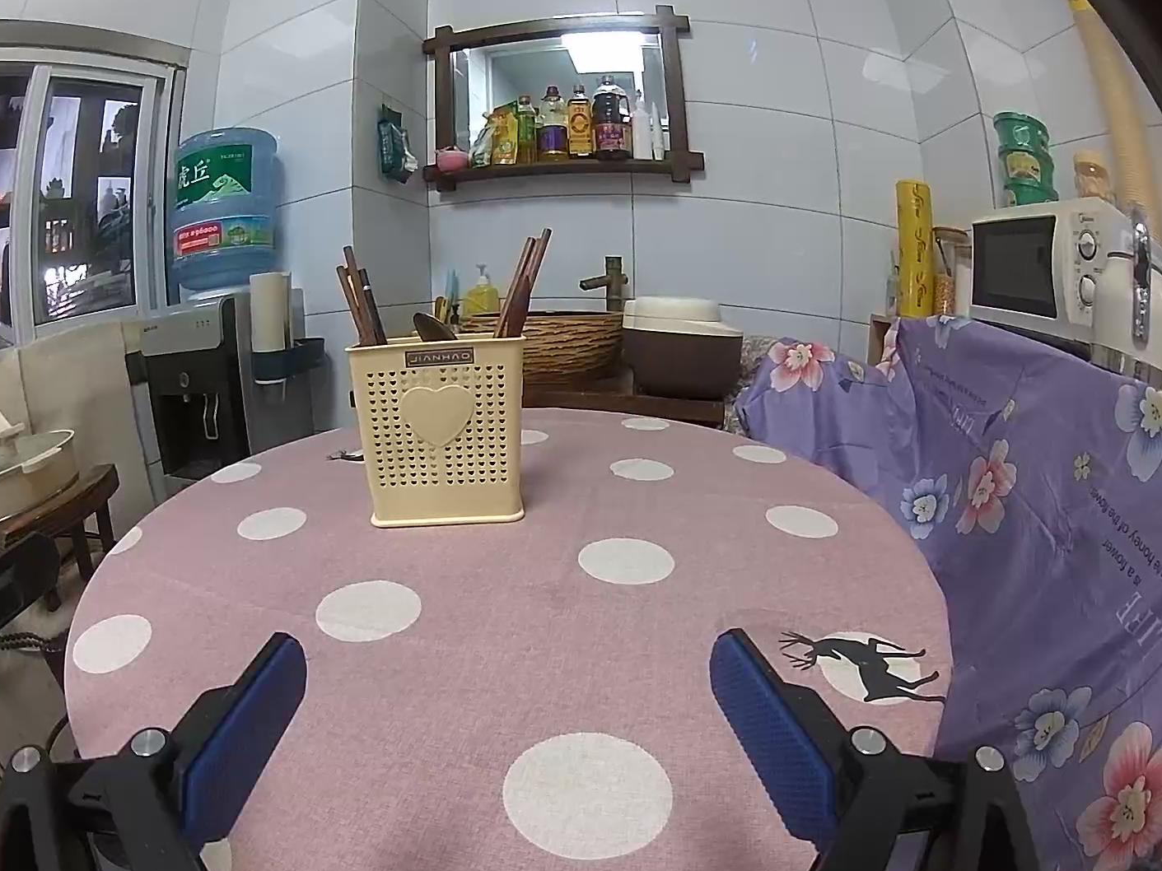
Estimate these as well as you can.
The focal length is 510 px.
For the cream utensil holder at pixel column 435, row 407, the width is 13 cm.
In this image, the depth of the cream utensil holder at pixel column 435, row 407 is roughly 39 cm.
